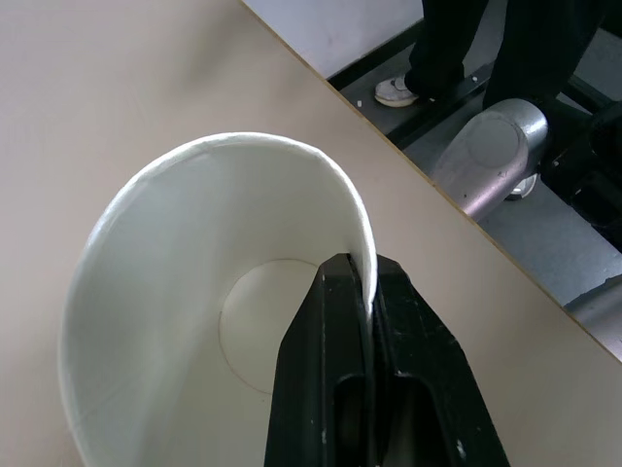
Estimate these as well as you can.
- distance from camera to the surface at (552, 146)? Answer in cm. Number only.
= 33.9
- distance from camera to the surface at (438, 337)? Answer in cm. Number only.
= 6.3
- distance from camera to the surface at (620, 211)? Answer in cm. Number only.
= 28.6
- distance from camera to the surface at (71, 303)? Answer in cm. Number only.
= 7.7
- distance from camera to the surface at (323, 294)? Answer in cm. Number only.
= 7.0
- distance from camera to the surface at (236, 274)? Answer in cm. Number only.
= 13.7
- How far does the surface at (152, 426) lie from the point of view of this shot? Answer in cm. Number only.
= 9.2
